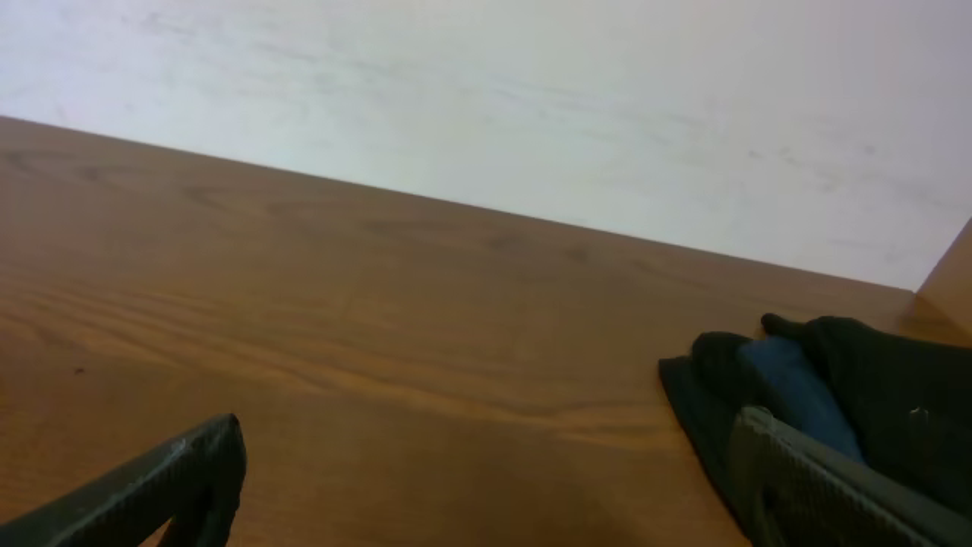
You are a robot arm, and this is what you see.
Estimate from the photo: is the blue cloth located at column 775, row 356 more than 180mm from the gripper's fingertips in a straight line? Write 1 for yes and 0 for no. 1
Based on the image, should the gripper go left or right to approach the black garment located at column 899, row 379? right
